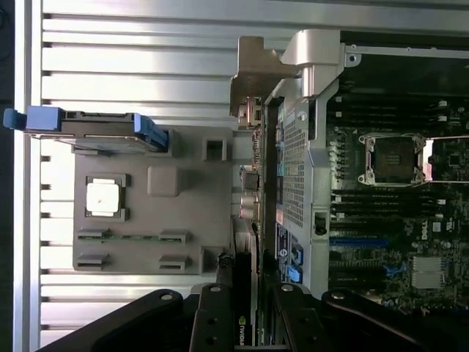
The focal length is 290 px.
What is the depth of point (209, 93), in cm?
41.2
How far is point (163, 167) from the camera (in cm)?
26.6
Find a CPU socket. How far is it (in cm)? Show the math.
Location: (393, 154)
Edge pixels: (365, 159), (423, 160)
Apparent size = sqrt((423 - 365)**2 + (160 - 159)**2) = 58 px
Physical size ~ 8.3 cm
Depth = focal length * physical size / apparent size = 290 * 8.3 / 58 = 41.5 cm
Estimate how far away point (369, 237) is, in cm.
40.3
